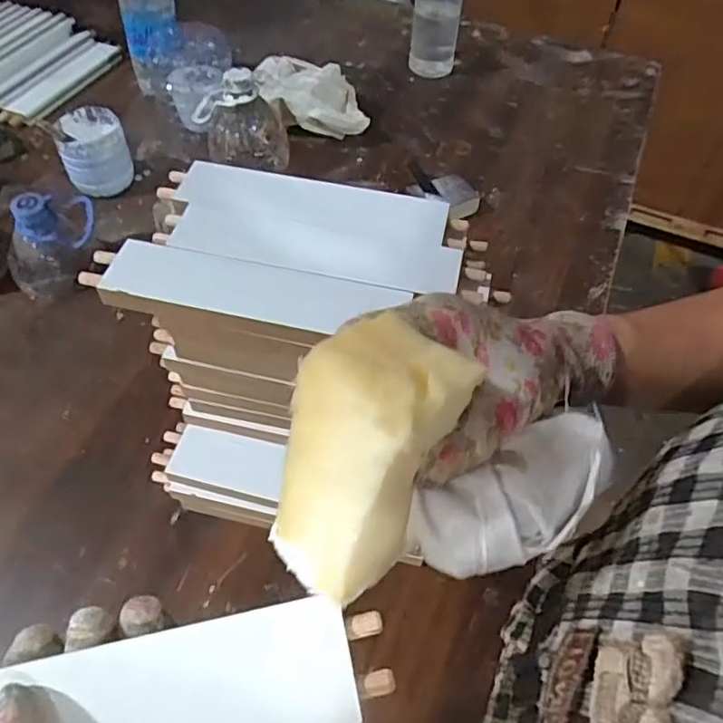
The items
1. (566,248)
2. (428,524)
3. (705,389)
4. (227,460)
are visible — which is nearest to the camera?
(428,524)

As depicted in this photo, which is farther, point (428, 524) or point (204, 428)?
point (204, 428)

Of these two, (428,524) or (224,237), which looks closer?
(428,524)

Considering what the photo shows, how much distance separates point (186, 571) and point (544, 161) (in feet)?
2.069

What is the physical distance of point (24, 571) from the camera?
0.450m

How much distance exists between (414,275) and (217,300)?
12.6 centimetres

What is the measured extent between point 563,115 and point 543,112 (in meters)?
0.028

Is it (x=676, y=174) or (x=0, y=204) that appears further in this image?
(x=676, y=174)

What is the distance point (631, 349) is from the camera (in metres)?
0.308

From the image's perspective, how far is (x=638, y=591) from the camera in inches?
9.48

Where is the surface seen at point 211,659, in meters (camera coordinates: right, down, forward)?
(-0.054, 0.108, 0.224)

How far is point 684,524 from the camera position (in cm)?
23.8

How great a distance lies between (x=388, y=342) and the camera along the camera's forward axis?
8.64 inches

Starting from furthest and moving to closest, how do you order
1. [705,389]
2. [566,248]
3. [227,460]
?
[566,248]
[227,460]
[705,389]

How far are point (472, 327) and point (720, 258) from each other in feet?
5.657

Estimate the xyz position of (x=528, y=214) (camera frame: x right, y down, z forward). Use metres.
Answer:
(0.192, -0.169, 0.709)

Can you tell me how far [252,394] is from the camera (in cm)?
44.0

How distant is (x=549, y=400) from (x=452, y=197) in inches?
18.85

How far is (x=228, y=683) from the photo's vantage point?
22.1 centimetres

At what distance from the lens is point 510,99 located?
83.3 cm

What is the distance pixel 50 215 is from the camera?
59.7cm

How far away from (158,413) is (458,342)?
0.359 meters

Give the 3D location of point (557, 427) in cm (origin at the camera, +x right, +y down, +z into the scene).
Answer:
(8.2, 2.8, 25.9)
